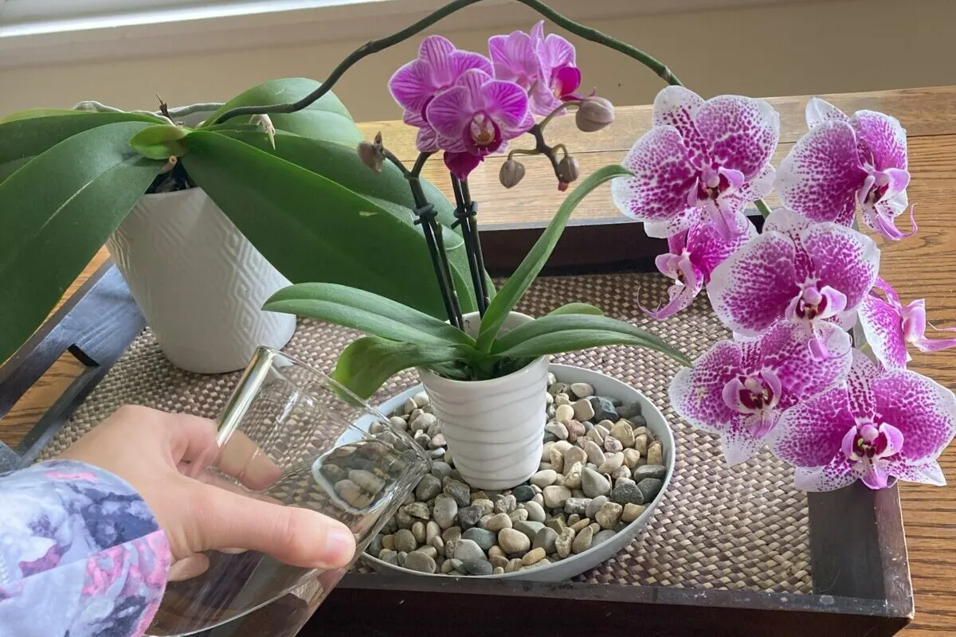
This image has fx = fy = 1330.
the white ceramic shallow dish at (605, 546) broader than 16 inches
no
teleop here, will the green orchid leaf at (314, 224) fit between the pads at 3 inches open?
yes
Looking at the picture, what's the actual width of the potted orchid plant at (491, 336)? Answer in a sentence.
The potted orchid plant at (491, 336) has a width of 9.5 inches.
How far into the scene is the white textured pot with pattern at (197, 282), counting from the camera? Answer in a sentence.
The camera is separated from the white textured pot with pattern at (197, 282) by 36.1 inches.
